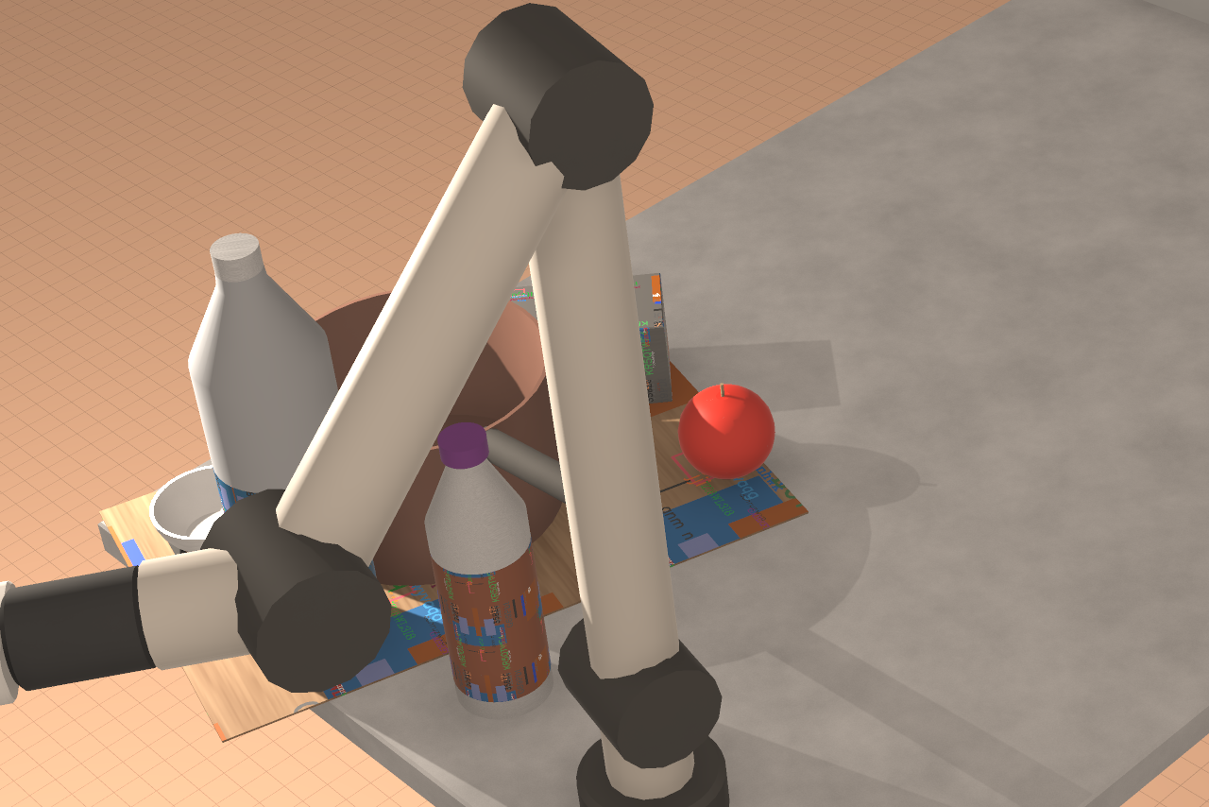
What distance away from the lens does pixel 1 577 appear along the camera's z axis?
3132 millimetres

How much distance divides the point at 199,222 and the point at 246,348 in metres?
2.168

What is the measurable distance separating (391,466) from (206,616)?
0.369 feet

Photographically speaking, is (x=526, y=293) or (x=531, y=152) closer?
(x=531, y=152)

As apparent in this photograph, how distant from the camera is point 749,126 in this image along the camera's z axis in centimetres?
379.1

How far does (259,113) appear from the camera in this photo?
3.974m

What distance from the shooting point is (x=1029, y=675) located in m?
1.682

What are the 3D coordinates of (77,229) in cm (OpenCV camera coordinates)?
(-74.8, -24.8, 376.0)

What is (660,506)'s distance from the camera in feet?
4.834

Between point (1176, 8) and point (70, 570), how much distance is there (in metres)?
1.487

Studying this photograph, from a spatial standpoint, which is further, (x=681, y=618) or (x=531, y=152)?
(x=681, y=618)

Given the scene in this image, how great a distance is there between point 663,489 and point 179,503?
0.347 metres

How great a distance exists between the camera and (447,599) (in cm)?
165.4

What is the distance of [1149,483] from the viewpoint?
1.823 m

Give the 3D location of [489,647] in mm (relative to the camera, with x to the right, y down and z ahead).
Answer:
(-72, 154, 1665)

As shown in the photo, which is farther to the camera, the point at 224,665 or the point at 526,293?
the point at 526,293

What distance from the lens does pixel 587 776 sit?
1601mm

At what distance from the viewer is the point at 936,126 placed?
7.337 ft

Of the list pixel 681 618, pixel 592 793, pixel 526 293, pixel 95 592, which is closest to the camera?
pixel 95 592

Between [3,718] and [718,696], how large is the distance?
1.578m

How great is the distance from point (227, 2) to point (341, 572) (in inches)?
124.92

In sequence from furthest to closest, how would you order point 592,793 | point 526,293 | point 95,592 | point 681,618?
point 526,293 → point 681,618 → point 592,793 → point 95,592

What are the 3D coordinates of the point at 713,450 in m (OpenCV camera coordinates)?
(0.076, 0.032, 1.837)
